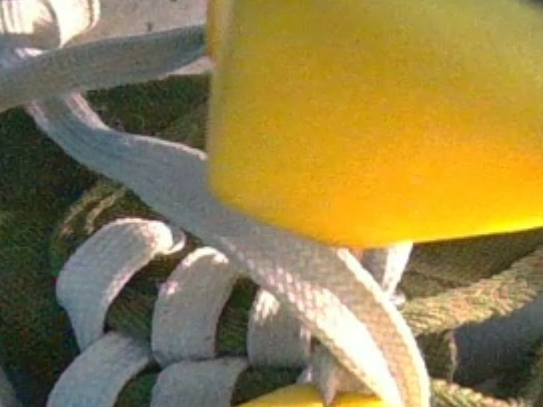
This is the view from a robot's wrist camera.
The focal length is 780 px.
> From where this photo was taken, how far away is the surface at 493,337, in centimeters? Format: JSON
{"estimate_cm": 13.6}
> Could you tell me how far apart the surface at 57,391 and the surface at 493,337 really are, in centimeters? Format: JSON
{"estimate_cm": 7.3}
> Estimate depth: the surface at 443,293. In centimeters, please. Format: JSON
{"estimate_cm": 11.2}
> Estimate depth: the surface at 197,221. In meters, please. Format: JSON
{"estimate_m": 0.097}
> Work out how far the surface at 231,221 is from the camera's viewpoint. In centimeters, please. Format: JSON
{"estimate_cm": 9.3}
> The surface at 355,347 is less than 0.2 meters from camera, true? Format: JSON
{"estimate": true}
